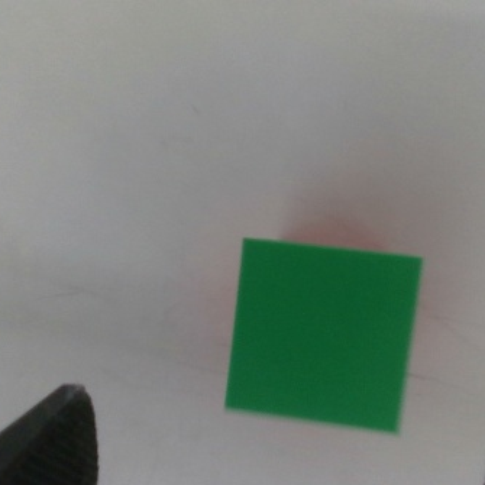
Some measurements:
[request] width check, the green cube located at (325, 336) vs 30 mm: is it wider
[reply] yes
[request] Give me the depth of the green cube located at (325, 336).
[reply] 0.18 m
